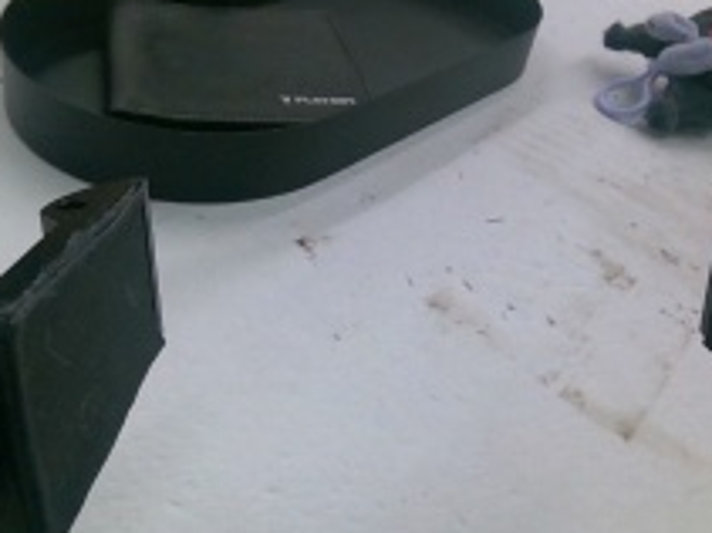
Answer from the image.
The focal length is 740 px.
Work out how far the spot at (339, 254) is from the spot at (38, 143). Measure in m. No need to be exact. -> roughly 0.12 m
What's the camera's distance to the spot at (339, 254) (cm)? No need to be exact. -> roughly 26 cm
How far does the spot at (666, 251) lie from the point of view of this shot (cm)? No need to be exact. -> roughly 29 cm
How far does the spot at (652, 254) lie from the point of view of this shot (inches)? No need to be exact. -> roughly 11 in
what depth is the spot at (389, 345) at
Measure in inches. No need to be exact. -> roughly 9 in
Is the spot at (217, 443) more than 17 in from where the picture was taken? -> no
